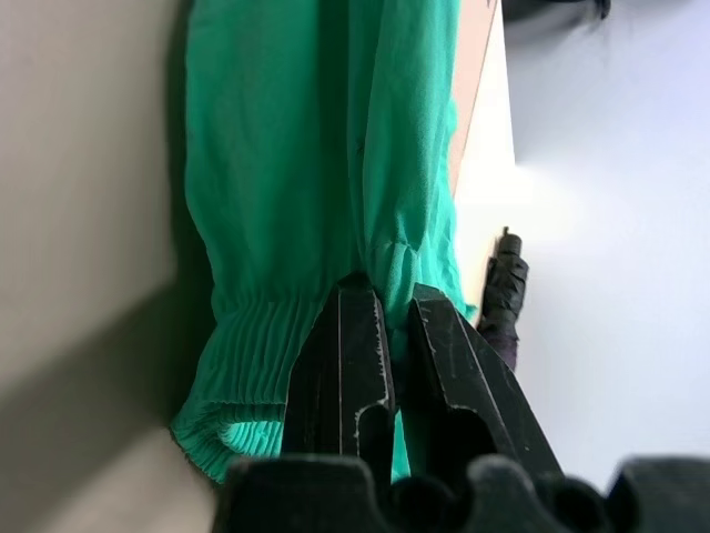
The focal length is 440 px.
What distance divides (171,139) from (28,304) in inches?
1.70

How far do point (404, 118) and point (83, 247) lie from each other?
65mm

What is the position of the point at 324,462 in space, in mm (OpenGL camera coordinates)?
(-3, -23, -51)

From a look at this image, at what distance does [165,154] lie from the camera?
9.5 centimetres

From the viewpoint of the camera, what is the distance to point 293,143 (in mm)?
96

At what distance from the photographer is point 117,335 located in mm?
90

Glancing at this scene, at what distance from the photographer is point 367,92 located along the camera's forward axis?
0.282ft

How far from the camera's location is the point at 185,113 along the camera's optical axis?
94mm

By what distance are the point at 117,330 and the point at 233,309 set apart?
0.079 ft

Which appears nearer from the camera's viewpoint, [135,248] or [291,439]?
[291,439]

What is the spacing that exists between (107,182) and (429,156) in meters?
0.063

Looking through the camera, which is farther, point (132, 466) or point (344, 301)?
point (132, 466)

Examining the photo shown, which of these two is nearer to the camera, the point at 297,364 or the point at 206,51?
the point at 297,364

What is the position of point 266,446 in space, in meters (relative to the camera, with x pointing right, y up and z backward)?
(-0.021, -0.045, -0.107)

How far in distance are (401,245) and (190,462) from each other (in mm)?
77

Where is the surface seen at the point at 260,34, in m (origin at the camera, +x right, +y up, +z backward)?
(-0.019, 0.048, -0.091)

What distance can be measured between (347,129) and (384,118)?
1.0 cm

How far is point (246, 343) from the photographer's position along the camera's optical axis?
0.094 m

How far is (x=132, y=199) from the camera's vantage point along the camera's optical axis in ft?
0.299

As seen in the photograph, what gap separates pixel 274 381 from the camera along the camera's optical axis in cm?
8.9

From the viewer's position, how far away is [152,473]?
10.0 cm
